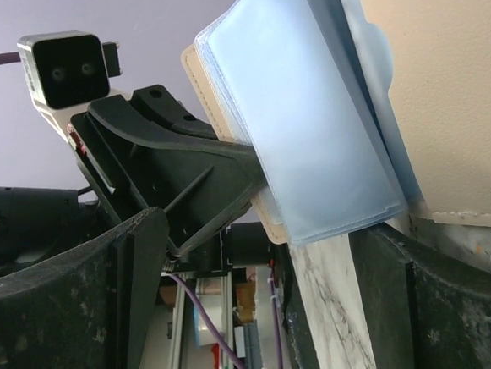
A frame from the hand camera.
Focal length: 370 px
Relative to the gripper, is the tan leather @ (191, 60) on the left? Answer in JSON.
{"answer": true}
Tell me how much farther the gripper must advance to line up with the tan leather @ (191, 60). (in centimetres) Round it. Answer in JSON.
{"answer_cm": 7}
